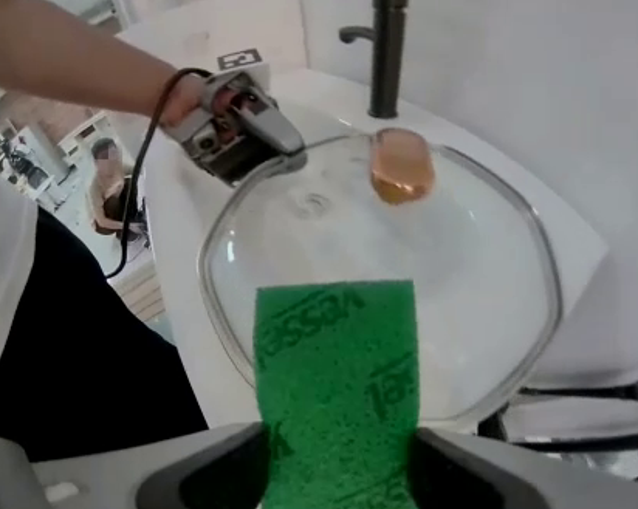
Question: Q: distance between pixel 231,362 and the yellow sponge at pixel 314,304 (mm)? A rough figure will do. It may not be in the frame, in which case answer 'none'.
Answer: none

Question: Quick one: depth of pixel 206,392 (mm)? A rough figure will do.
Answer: Around 131 millimetres.

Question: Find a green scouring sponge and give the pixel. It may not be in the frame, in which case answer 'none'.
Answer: 336,410

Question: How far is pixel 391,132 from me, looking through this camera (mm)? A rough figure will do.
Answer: Around 153 millimetres.

